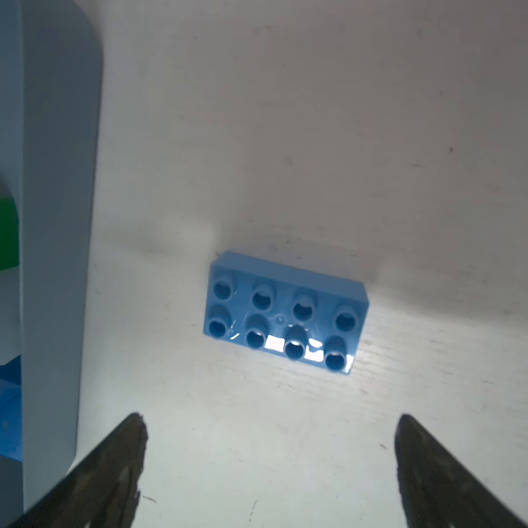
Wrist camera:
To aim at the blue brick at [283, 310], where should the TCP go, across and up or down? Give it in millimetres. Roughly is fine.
right: 7, up: 22

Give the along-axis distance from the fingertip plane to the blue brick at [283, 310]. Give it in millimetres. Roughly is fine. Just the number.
30

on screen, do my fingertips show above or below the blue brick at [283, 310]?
below

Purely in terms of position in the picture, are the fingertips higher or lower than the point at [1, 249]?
lower

